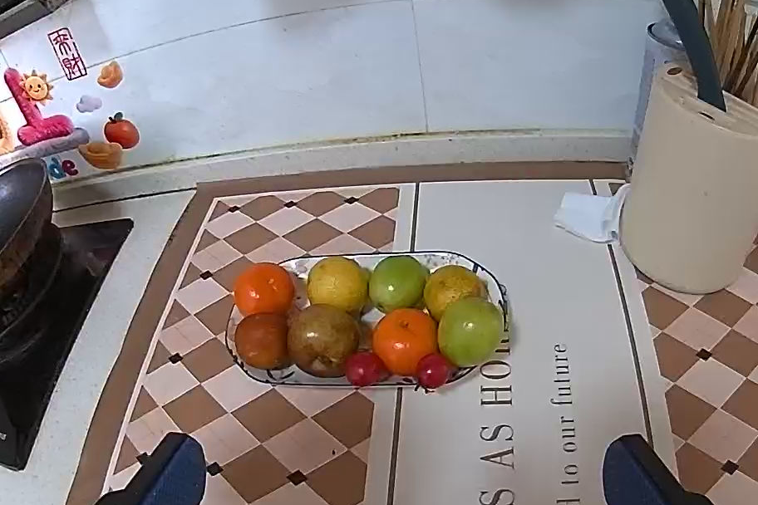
Measured from the camera, the green apple at (472, 321) is 412 mm away.
The width of the green apple at (472, 321) is 53 mm.
A string stretched from the cream utensil holder at (707, 167) to the yellow fruit at (449, 283) would measure 257 mm.
